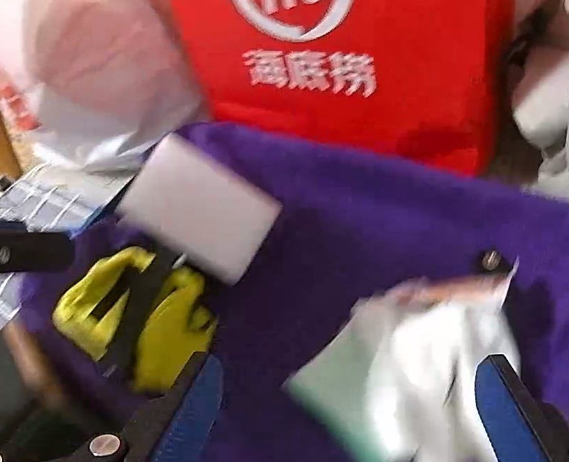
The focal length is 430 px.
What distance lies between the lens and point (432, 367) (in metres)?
0.164

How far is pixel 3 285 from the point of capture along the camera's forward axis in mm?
337

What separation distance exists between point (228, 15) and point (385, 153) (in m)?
0.144

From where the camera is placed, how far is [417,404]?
0.161m

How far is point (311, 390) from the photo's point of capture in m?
0.203

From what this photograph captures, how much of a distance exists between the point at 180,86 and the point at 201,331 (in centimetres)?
22.6

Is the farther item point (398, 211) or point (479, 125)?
point (398, 211)

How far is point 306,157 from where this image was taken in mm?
300

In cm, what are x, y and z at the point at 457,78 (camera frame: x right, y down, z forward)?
(9.4, -8.7, 21.6)

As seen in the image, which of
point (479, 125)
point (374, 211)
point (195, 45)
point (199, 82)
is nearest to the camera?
point (479, 125)

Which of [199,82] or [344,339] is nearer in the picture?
[344,339]

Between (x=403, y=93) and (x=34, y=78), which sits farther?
(x=34, y=78)

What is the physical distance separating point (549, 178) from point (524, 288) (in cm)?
8.7

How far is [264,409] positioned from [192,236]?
0.100 m

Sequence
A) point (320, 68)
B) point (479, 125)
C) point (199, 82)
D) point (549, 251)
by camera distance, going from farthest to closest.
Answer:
1. point (199, 82)
2. point (320, 68)
3. point (479, 125)
4. point (549, 251)

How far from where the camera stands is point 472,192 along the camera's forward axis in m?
0.243

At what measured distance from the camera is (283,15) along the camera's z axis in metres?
0.243

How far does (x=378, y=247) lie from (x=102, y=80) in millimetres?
256

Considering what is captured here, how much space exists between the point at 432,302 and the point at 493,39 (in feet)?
0.500

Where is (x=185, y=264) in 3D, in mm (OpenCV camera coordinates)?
(-62, 20, 263)

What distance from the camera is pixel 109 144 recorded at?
36.0cm

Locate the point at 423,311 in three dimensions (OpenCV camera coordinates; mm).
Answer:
(62, 37, 185)

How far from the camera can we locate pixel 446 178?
25.1cm
